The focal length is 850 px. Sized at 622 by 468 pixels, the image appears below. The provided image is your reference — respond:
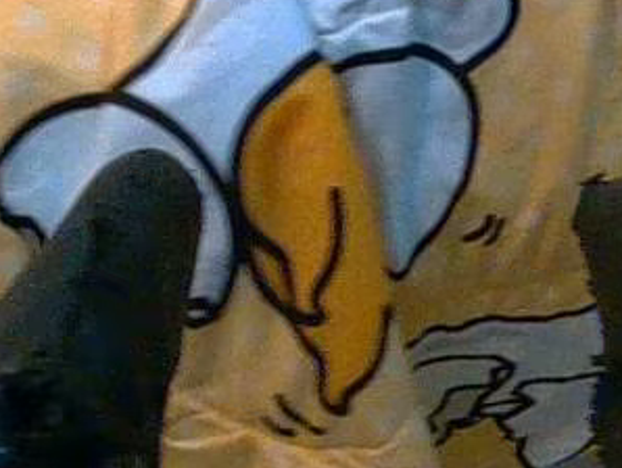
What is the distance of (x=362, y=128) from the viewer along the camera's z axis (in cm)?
35.2

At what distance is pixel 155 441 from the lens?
7.5 cm

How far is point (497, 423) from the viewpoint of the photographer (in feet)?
1.786

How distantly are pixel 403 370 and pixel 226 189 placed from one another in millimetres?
113

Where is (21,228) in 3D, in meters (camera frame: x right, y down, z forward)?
(-0.113, -0.003, 0.334)

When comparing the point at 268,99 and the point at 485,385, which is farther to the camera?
the point at 485,385

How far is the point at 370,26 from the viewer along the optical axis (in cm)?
33.8

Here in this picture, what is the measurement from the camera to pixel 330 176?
32.1cm

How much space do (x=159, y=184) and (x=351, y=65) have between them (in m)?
0.252

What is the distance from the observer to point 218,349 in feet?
1.193

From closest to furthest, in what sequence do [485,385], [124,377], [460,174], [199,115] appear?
1. [124,377]
2. [199,115]
3. [460,174]
4. [485,385]

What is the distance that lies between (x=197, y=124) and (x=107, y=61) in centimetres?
4.3

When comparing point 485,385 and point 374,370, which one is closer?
point 374,370

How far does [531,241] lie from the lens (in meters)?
0.411

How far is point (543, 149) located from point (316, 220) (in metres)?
0.125

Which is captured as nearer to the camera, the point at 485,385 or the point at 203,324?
the point at 203,324

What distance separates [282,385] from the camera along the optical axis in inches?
14.36

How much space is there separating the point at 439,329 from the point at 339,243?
0.142 metres

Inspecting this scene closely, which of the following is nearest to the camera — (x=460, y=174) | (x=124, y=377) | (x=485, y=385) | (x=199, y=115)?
(x=124, y=377)

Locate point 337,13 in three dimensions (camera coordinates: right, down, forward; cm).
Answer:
(1.0, -8.9, 33.4)

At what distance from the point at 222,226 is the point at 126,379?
256mm

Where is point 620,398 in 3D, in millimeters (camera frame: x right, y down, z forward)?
(33, 17, 91)

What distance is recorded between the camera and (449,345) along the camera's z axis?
46.7cm
